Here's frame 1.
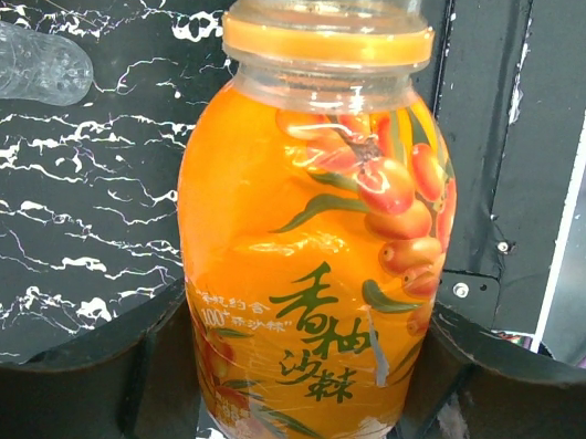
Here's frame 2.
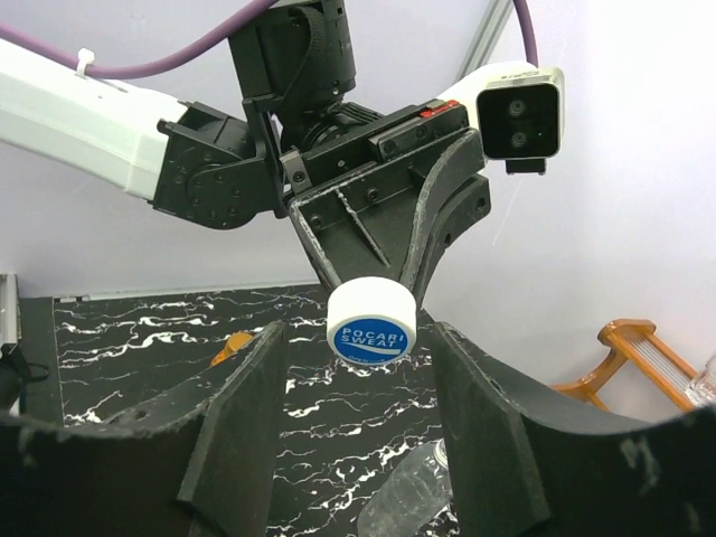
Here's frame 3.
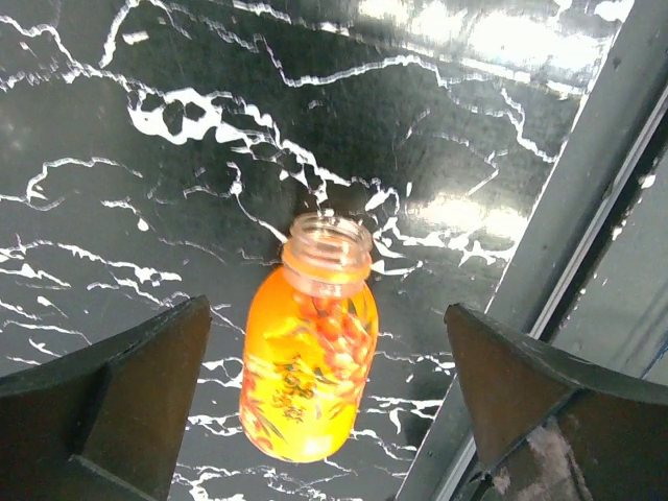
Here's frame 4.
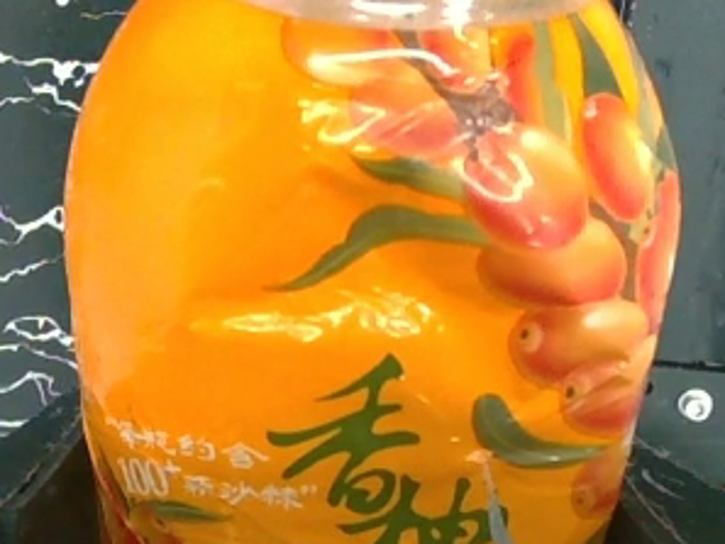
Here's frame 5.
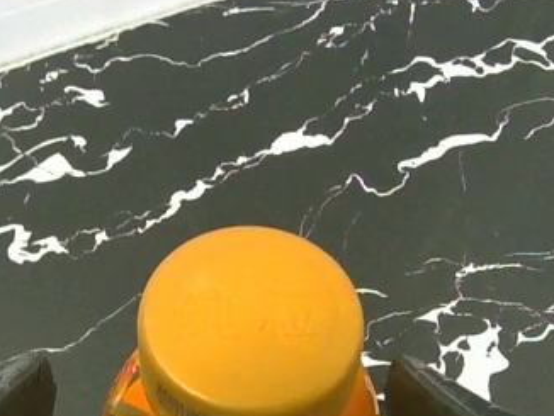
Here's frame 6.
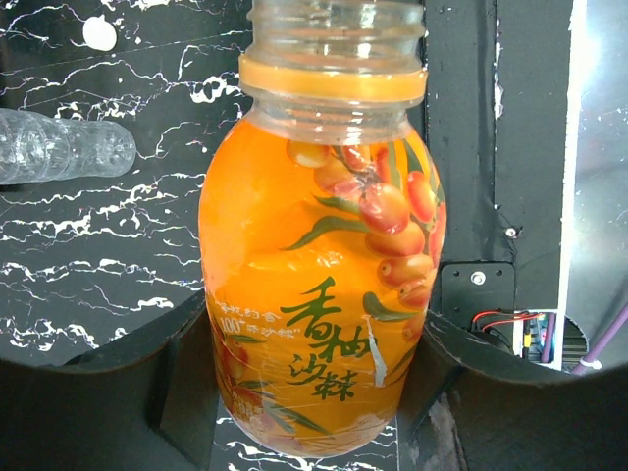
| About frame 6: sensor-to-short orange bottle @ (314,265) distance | 8 centimeters |
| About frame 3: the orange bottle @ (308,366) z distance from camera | 17 centimeters |
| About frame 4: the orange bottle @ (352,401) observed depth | 8 centimeters |
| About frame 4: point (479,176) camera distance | 8 centimeters |
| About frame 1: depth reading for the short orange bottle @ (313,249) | 8 centimeters |
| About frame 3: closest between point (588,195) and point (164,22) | point (164,22) |
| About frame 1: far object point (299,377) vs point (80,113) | point (80,113) |
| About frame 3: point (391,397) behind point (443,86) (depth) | 9 centimeters |
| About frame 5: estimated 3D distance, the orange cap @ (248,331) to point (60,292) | 16 centimeters |
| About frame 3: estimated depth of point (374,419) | 28 centimeters |
